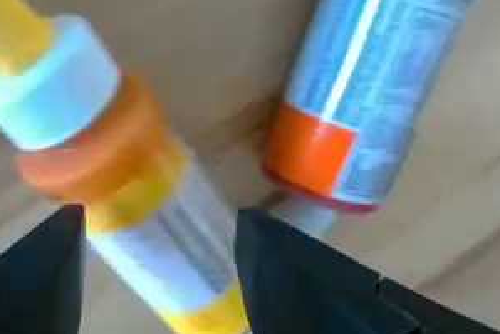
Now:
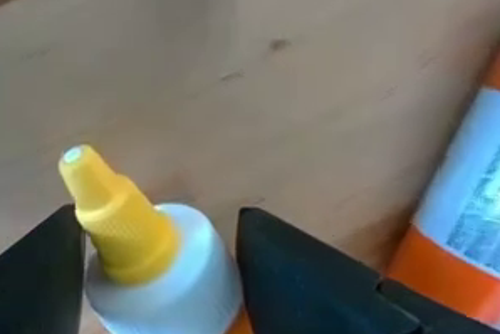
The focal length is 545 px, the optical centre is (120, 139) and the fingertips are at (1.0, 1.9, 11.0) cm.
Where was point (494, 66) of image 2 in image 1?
out of view
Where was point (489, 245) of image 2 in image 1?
[332, 101]
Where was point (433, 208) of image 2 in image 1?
[294, 79]
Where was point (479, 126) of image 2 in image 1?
[329, 5]
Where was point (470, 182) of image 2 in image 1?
[319, 50]
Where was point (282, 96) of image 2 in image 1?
out of view
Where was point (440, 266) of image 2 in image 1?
[299, 126]
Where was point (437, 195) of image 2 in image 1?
[299, 72]
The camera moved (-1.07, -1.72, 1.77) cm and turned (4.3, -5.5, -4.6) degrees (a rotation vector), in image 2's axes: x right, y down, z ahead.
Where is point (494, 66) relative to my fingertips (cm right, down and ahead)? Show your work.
Same point in image 1: out of view, so can't triangulate
Depth ≈ 12.3 cm
Right of the camera = (x - centre x) * depth / focal length = (494 - 120) * 12.3 / 545 = 8.4 cm
Down from the camera = (y - centre y) * depth / focal length = (66 - 139) * 12.3 / 545 = -1.6 cm
From the fingertips = (right, down, depth) - fingertips = (8.4, -1.6, 12.3) - (1.0, 1.9, 11.0) = (7.4, -3.5, 1.3) cm
Would the fingertips close on that exact spot? no
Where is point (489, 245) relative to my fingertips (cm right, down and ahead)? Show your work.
Same point in image 1: (332, 101)
Lens distortion: small
With the camera's turn undone = (332, 101) rotated by (-4.3, 5.5, 4.6) degrees = (395, 161)
Parallax in x = 395 - 489 = -94 px
Pixels from centre = 395 - 120 = 275 px
Depth = (focal length * move right - pixels from centre * move ahead) / parallax = (545 * (-1.07) - 275 * 1.77) / (-94) = (-583.15 - 486.75) / (-94) = -1069.9 / (-94) = 11.4 cm
Right of the camera = (x - centre x) * depth / focal length = (489 - 120) * 11.4 / 545 = 7.7 cm
Down from the camera = (y - centre y) * depth / focal length = (245 - 139) * 11.4 / 545 = 2.2 cm
From the fingertips = (right, down, depth) - fingertips = (7.7, 2.2, 11.4) - (1.0, 1.9, 11.0) = (6.7, 0.3, 0.4) cm
Would the fingertips close on that exact spot? no
